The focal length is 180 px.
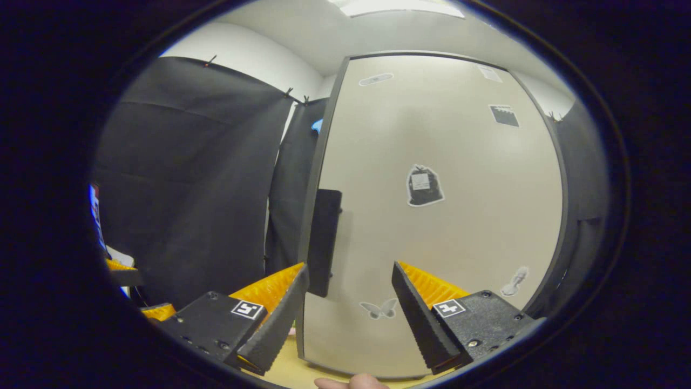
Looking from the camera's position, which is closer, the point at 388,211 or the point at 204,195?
the point at 388,211

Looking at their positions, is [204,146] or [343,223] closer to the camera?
[343,223]

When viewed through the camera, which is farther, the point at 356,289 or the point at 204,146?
the point at 204,146

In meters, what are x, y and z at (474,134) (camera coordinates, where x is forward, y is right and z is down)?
(0.161, 0.159, -0.091)

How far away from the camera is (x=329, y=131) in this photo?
24.4cm

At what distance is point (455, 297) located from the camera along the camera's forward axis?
74 mm

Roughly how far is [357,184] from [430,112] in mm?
152

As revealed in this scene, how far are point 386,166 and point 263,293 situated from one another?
19.1cm

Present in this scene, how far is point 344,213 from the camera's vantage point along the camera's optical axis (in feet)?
0.71

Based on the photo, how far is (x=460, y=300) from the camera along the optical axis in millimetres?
64

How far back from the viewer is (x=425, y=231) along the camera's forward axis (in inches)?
6.92

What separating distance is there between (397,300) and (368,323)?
0.06 metres

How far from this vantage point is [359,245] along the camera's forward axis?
0.20 metres

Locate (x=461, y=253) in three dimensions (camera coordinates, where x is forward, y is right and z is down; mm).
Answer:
(155, 127, 69)

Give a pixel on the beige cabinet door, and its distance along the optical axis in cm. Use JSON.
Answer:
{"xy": [443, 216], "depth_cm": 17.0}

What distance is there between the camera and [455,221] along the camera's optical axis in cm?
16.4

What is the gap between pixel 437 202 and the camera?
0.17 m

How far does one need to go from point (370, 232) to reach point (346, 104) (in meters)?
0.22
